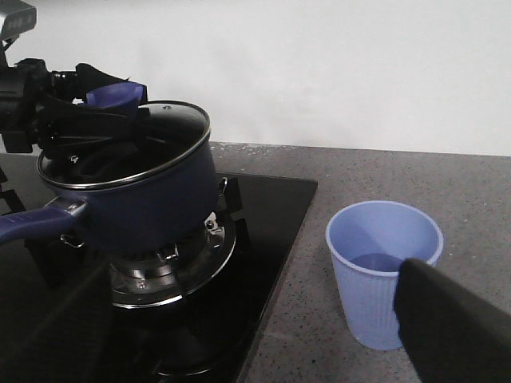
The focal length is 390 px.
**Question:** To get my fingers lined up with the pot located at (143, 207), which way and how far do I move sideways?
**Answer:** 9.2 centimetres to the left.

**Question:** So if I just push forward from here, do I pass within 4.7 centimetres of the light-blue cup located at (375, 278)? True or false?
**Answer:** False.

**Question:** L/R offset to the purple knob located at (115, 96) from the tips?
**Answer:** 12.6 centimetres to the left.

**Question:** What distance separates the purple knob located at (115, 96) from the camera?
**Answer:** Roughly 35.3 centimetres.

**Question:** What depth would a depth sensor at the camera report for the pot located at (143, 207)?
**Answer:** Roughly 31.8 centimetres.

**Question:** In the hand cam, gripper up or down to aim squarely at the purple knob located at (115, 96)?
**Answer:** Up.

